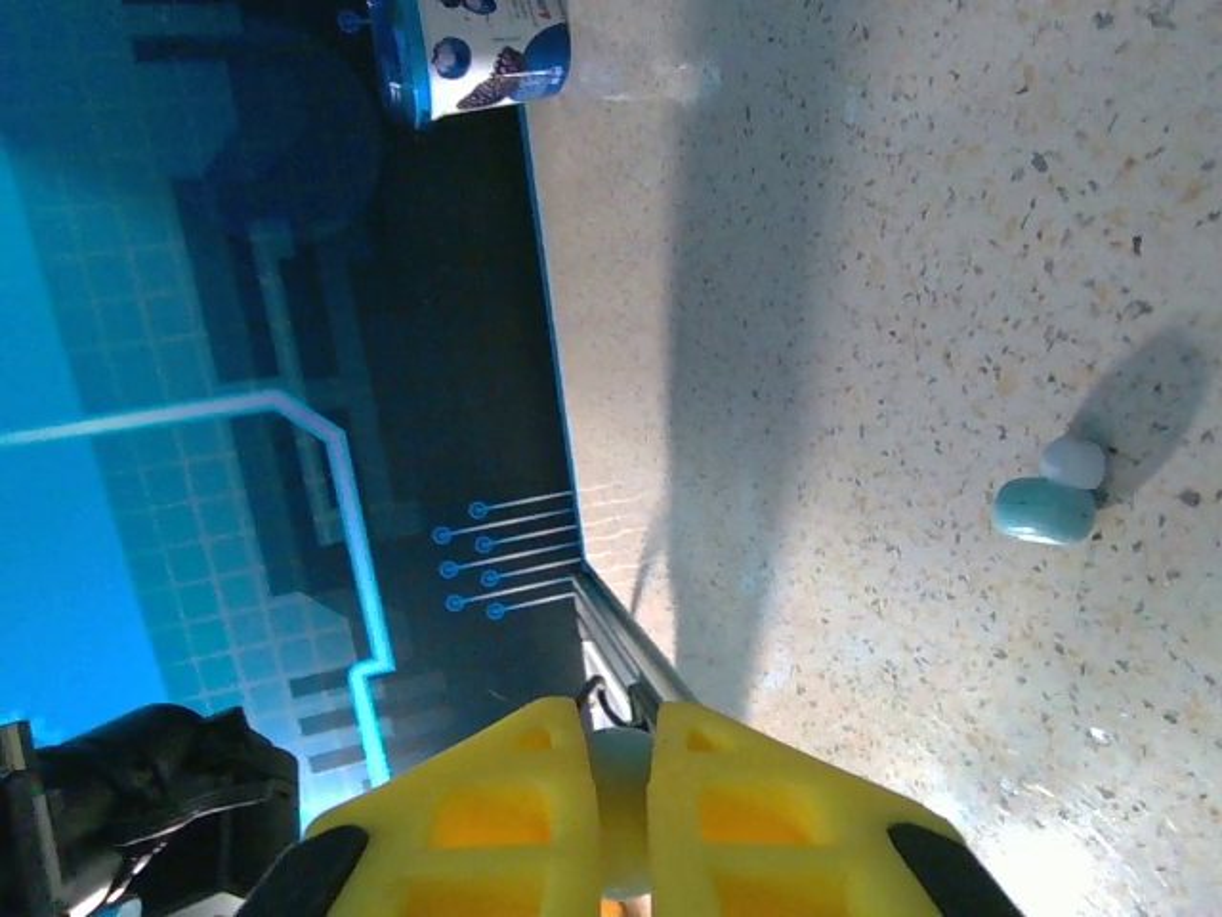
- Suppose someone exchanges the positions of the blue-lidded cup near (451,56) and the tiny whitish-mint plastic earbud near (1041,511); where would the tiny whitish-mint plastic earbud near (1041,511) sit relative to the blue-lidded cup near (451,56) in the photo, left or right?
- Left.
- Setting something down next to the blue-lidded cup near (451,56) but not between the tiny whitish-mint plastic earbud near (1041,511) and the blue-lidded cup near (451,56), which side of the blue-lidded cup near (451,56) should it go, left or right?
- Left.
